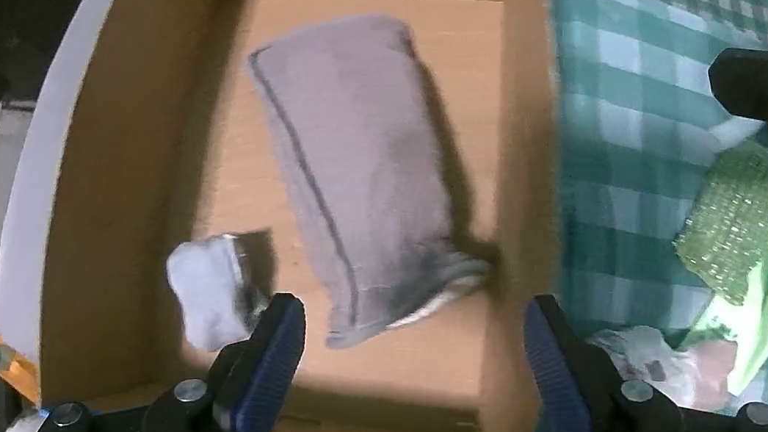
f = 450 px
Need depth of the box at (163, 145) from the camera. About 26.9 cm
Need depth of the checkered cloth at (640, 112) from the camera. About 29.1 cm
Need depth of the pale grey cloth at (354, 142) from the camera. About 23.6 cm
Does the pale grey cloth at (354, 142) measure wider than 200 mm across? No
